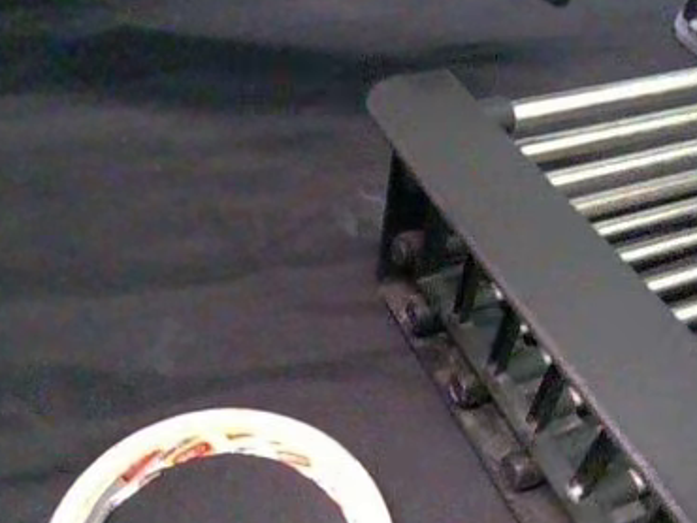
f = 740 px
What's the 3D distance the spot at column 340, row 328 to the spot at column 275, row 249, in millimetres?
about 46 mm
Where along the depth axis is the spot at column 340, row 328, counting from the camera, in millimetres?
about 256 mm
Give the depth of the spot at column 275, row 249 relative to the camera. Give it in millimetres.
about 284 mm
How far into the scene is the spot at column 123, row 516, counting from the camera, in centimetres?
about 20 cm
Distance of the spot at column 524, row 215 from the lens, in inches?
about 7 in
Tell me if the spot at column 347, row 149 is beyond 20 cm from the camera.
yes
